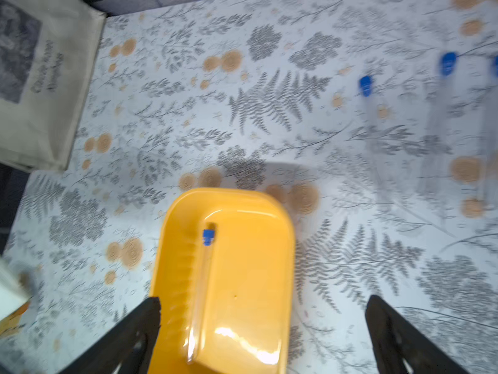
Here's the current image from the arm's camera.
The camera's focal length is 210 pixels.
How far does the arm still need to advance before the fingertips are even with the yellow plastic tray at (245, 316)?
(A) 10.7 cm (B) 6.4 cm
A
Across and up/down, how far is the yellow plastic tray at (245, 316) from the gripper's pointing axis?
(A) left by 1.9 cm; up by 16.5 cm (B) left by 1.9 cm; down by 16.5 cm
B
